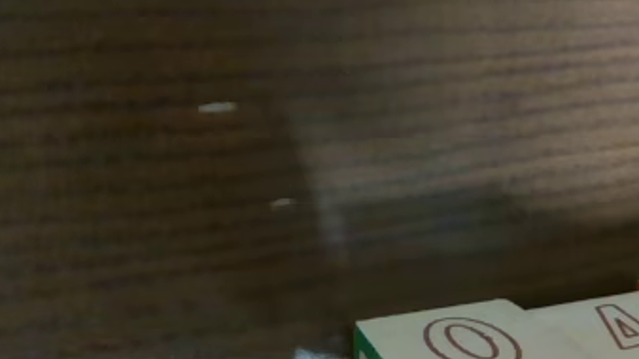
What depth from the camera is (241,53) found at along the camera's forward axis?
0.309 ft

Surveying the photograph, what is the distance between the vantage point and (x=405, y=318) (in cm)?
10.8

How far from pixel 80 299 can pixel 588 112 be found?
0.093 metres

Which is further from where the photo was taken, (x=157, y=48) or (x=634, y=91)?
(x=634, y=91)

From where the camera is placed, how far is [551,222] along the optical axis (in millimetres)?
115

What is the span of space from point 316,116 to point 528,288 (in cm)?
5.4

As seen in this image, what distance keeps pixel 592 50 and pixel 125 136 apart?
0.081 metres

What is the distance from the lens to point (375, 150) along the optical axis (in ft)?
0.337

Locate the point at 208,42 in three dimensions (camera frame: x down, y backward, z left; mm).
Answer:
(-20, -93, 16)

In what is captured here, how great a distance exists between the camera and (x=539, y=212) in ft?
0.372

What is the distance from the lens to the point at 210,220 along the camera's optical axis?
0.098m

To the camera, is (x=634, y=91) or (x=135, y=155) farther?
(x=634, y=91)

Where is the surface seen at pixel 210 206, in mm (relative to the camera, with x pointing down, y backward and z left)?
(4, -97, 17)

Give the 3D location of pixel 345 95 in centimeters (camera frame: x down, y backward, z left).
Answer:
(-1.3, -10.0, -0.4)

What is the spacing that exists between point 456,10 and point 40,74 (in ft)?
0.209

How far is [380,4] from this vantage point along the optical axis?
98 millimetres

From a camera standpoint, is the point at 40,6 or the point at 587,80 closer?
the point at 40,6

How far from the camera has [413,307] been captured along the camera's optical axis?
110 mm

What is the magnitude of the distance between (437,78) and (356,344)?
4.8 centimetres

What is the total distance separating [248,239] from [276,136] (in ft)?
0.056

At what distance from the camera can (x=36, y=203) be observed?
91 millimetres
